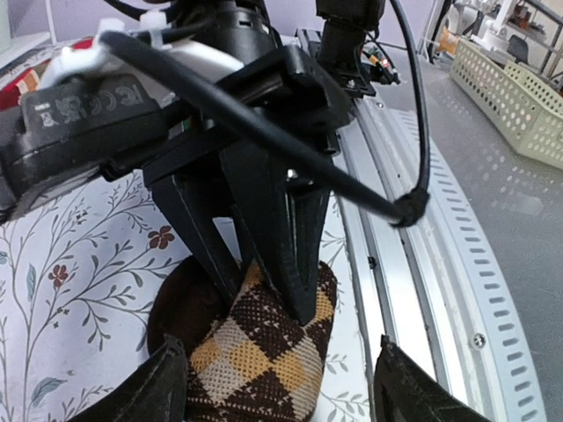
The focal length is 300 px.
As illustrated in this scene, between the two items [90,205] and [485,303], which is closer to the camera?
[485,303]

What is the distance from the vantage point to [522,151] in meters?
0.320

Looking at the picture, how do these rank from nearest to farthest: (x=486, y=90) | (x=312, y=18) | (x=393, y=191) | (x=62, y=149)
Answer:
1. (x=62, y=149)
2. (x=393, y=191)
3. (x=486, y=90)
4. (x=312, y=18)

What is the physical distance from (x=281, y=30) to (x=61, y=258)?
1.889ft

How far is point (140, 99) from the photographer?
0.068m

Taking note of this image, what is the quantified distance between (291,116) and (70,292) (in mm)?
158

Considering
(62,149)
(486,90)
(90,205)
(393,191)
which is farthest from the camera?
(486,90)

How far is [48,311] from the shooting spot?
13.3cm

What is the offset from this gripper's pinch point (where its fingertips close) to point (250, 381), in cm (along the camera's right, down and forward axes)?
(-1.0, 0.7, -0.5)

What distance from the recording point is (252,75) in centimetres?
9.8

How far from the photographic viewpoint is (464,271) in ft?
0.610

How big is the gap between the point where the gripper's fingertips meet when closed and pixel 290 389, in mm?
13

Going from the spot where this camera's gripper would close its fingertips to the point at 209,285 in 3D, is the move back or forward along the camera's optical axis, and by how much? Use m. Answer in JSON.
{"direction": "forward", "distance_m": 0.042}

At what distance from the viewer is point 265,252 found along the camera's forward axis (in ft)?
0.363

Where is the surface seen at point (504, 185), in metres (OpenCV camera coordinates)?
(0.250, -0.024, 0.267)

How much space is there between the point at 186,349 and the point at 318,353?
0.187 ft

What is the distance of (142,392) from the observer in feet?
0.200

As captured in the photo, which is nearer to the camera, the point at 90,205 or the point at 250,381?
the point at 250,381

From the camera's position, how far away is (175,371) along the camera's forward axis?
3.23 inches

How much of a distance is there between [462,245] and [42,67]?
502 mm

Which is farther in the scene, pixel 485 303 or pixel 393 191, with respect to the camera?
pixel 393 191

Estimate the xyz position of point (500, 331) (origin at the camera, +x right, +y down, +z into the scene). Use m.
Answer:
(0.151, 0.085, 0.153)

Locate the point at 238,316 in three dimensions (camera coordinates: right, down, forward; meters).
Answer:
(-0.015, 0.042, 0.109)

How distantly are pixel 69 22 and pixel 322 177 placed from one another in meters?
0.760

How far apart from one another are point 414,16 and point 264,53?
0.597 meters

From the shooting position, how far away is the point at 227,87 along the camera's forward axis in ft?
0.335

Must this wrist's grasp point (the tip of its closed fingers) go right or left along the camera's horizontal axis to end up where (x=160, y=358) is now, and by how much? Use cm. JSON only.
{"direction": "left", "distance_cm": 3.6}
